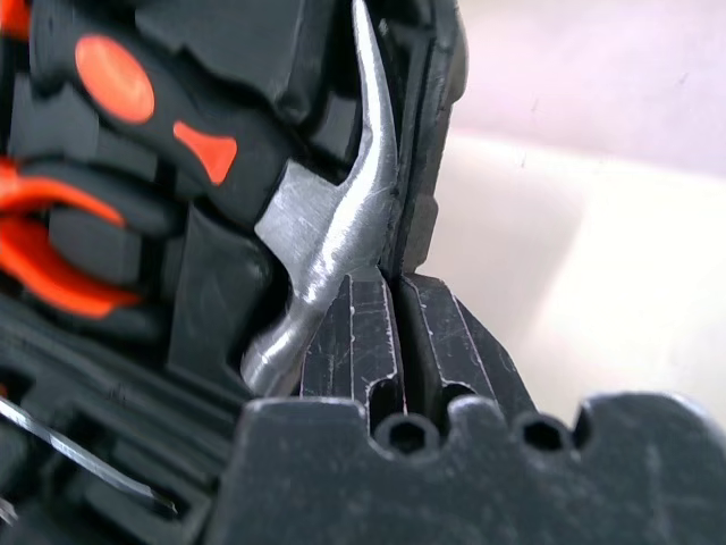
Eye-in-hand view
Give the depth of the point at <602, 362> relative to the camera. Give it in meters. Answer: Its depth is about 0.160 meters.
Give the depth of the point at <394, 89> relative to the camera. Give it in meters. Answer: Its depth is about 0.100 meters.
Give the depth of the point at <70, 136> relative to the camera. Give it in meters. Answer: Its depth is about 0.156 meters.
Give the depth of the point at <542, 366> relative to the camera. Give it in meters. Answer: Its depth is about 0.163 meters.
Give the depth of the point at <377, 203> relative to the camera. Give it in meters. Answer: Its depth is about 0.104 meters.
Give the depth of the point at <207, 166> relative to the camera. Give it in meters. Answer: Its depth is about 0.131 meters.
